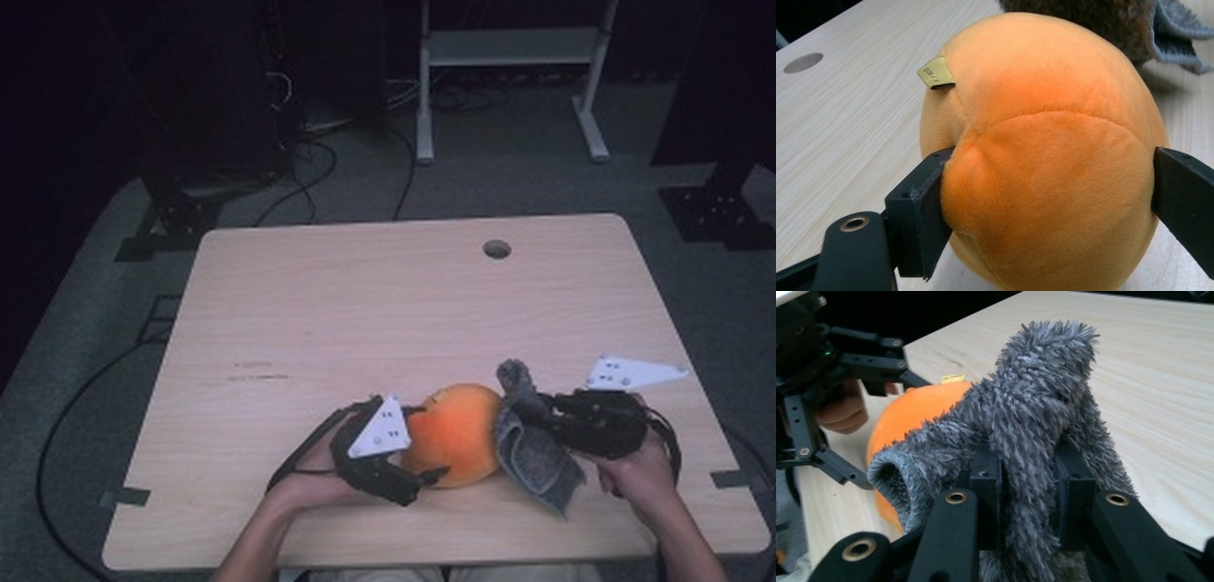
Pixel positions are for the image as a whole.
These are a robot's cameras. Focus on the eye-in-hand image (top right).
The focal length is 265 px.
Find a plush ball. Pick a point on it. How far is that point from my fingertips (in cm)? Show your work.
Where the fingertips would meet: pixel (1056, 162), depth ≈ 11.4 cm
Plush ball: pixel (1044, 158), depth ≈ 7.1 cm
Forward = object depth - fingertip depth = 7.1 - 11.4 = -4.3 cm
Right of the fingertips ≈ -0.7 cm
Down from the fingertips ≈ -0.4 cm
Distance = sqrt(forward^2 + right^2 + down^2) = sqrt((-4.3)^2 + (-0.7)^2 + (-0.4)^2) = 4.4 cm
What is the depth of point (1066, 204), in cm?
7.2
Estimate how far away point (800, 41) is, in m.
0.41
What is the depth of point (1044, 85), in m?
0.07
